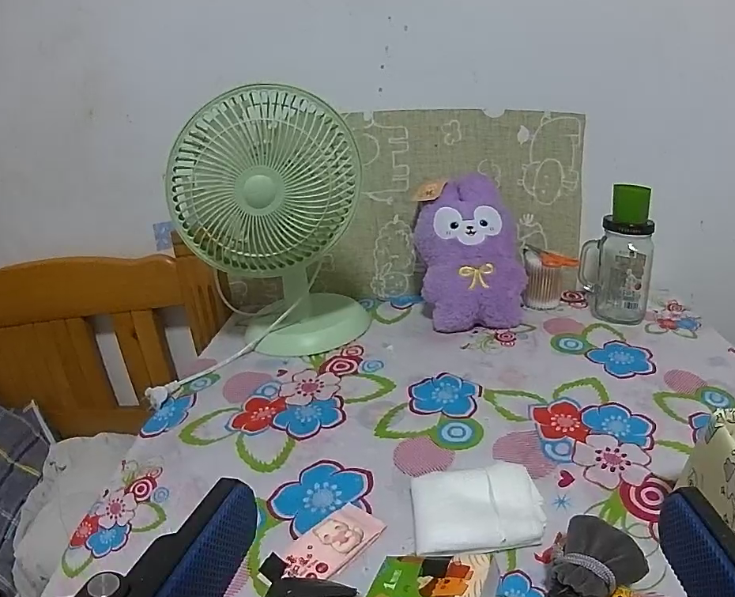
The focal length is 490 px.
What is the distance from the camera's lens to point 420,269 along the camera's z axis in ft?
2.45

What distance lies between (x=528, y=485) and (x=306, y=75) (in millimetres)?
608

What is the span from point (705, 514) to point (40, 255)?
99.6cm

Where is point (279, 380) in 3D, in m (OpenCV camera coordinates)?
(-0.101, 0.091, 0.542)

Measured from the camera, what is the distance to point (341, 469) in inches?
15.37

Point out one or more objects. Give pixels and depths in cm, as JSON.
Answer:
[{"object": "wooden headboard", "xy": [54, 330], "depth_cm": 78.7}, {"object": "folded white cloth", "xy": [476, 509], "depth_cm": 30.2}, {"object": "green desk fan", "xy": [267, 211], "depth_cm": 49.4}, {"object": "purple plush", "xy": [469, 264], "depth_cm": 60.5}, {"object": "grey pouch", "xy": [593, 563], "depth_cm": 22.3}, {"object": "pink packet", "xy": [334, 539], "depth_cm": 30.7}]

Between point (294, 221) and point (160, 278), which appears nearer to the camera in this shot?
point (294, 221)

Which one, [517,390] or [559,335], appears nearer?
[517,390]

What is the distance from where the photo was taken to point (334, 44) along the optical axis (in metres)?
0.64

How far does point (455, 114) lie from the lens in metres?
0.66

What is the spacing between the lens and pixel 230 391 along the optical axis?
1.730 ft

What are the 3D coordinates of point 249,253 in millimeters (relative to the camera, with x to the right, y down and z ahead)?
(-129, -50, 520)

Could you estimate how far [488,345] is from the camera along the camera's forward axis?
574mm

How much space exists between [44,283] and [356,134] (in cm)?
61.4

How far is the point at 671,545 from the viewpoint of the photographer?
3.29 inches

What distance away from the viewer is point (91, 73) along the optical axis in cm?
65.9

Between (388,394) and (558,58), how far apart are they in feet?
1.74

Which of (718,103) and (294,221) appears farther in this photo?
(718,103)
